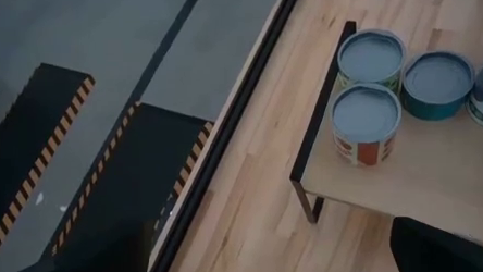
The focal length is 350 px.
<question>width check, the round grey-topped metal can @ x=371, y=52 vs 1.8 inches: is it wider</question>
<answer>Yes</answer>
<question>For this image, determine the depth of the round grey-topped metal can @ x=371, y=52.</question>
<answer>0.356 meters</answer>
